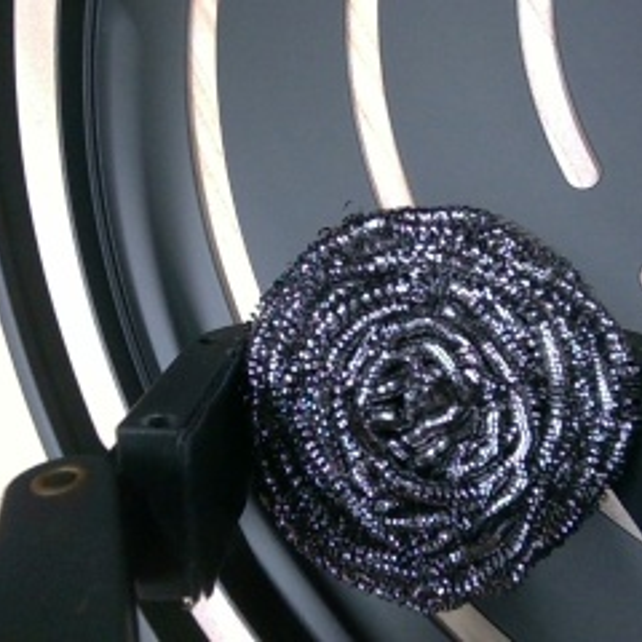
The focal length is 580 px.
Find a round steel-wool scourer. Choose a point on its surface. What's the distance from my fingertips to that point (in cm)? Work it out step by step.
Where the fingertips would meet: pixel (414, 354), depth: about 11.2 cm
Round steel-wool scourer: pixel (442, 367), depth: about 6.6 cm
Forward = object depth - fingertip depth = 6.6 - 11.2 = -4.6 cm
Right of the fingertips: about 0.0 cm
Down from the fingertips: about -0.1 cm
Total distance = sqrt(forward^2 + right^2 + down^2) = sqrt((-4.6)^2 + 0.0^2 + (-0.1)^2) = 4.6 cm
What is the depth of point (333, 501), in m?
0.07
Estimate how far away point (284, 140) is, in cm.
14.0
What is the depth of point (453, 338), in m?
0.07
